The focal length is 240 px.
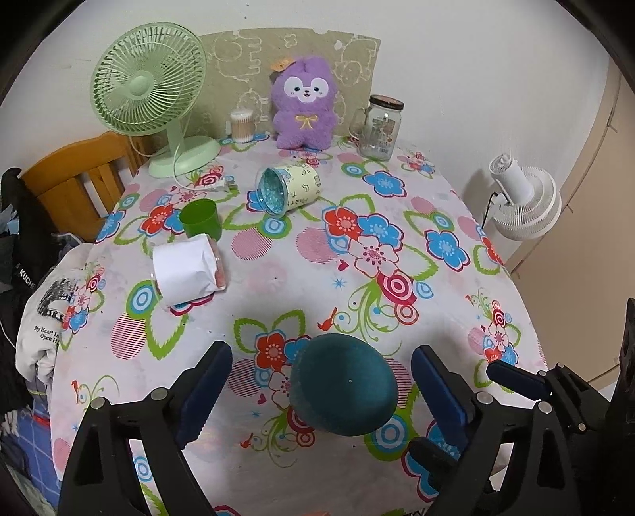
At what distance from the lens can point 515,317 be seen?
0.919 feet

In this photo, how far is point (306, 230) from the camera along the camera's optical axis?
33.1 cm

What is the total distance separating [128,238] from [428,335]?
1.473 ft

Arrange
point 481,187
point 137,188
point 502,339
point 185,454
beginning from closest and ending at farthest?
1. point 185,454
2. point 502,339
3. point 137,188
4. point 481,187

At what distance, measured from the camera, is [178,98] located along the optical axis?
0.266 m

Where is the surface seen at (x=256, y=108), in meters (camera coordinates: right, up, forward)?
(-0.152, 0.402, 0.467)

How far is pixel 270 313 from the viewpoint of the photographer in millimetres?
255

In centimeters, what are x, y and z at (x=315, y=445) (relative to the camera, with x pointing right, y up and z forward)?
(-0.4, -15.1, 18.1)

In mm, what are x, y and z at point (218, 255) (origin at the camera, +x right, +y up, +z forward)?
(-106, 22, 240)

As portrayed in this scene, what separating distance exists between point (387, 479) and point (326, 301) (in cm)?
20.2

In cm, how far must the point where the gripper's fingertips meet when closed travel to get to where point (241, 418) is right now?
13.3

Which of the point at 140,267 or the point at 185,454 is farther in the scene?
the point at 140,267

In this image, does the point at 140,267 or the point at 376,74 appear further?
the point at 376,74

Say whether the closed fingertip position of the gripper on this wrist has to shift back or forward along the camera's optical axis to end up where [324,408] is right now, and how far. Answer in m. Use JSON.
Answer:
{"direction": "back", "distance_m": 0.021}

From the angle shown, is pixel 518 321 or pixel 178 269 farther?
pixel 518 321

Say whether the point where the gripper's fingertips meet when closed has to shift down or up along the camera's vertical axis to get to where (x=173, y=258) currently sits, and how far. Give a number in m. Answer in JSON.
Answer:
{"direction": "up", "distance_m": 0.053}

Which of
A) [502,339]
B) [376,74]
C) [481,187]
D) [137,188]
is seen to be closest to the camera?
[502,339]

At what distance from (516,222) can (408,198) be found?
0.468 meters

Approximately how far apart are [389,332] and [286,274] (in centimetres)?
13.5

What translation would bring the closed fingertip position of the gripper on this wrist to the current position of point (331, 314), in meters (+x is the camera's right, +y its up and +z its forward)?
(0.013, -0.006, 0.131)

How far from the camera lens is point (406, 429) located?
193 mm

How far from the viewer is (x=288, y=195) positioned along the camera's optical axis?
0.989 ft

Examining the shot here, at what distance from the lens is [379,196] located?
15.76 inches

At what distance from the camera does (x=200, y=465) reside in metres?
0.153

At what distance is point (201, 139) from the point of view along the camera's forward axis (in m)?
0.458

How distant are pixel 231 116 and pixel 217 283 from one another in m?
0.432

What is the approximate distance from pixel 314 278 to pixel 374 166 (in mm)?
319
